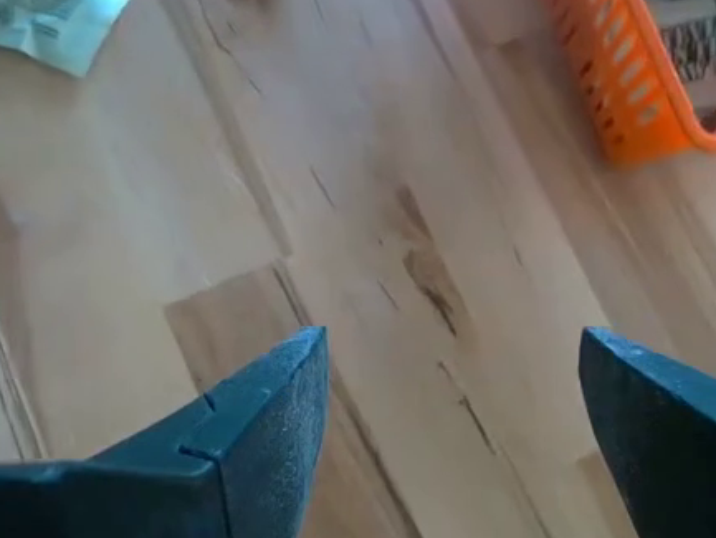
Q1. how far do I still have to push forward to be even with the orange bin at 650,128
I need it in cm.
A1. Measured along the approach axis, the fingertips are short of the orange bin at 650,128 by 6.6 centimetres.

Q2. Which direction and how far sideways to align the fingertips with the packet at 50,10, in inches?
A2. Measured left/right from the fingertips, the packet at 50,10 sits 5.1 inches to the left.

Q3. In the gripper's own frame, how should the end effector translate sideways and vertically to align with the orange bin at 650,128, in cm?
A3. The alignment correction needed for the orange bin at 650,128 in the end effector's frame is 6.1 centimetres to the right and 3.5 centimetres up.

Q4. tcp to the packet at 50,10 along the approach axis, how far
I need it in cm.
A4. In the pointing direction, the distance still to close between the jaws and the packet at 50,10 is 9.8 centimetres.

